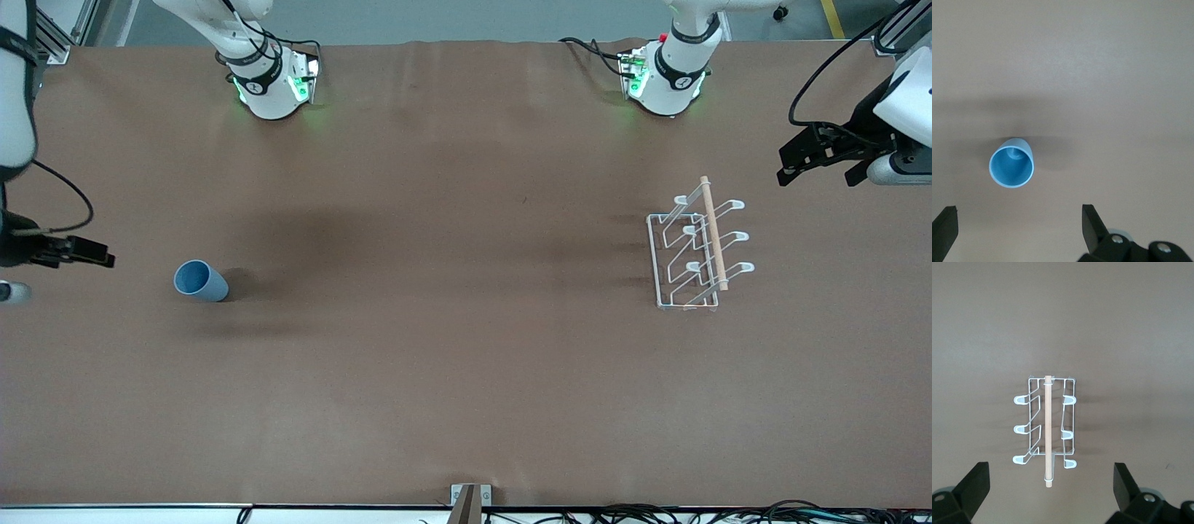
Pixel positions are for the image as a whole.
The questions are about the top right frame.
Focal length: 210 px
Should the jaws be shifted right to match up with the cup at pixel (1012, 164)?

no

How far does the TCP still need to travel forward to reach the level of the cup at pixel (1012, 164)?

roughly 294 millimeters

